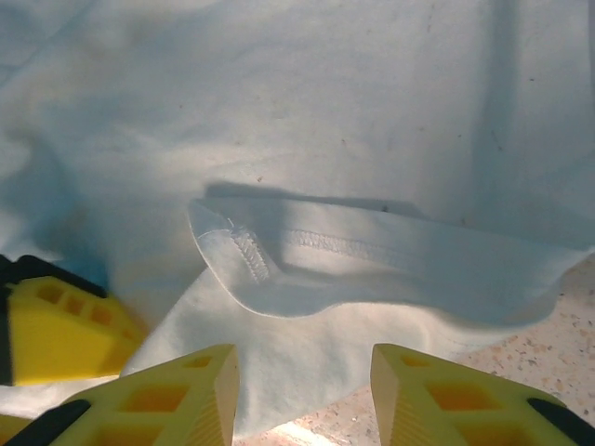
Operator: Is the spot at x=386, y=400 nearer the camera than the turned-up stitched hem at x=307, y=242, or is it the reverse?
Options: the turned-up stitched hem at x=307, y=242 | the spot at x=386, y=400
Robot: the spot at x=386, y=400
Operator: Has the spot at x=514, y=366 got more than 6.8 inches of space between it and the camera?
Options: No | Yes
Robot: No
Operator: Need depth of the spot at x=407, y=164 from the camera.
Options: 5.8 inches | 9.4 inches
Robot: 5.8 inches
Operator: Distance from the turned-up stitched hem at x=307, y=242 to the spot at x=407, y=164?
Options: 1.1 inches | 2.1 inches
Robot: 2.1 inches
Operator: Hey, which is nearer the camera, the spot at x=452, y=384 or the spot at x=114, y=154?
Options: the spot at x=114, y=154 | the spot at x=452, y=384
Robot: the spot at x=452, y=384
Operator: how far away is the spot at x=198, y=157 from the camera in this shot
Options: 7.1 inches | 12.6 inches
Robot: 7.1 inches
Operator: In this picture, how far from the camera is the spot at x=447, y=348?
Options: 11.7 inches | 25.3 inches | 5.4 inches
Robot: 5.4 inches
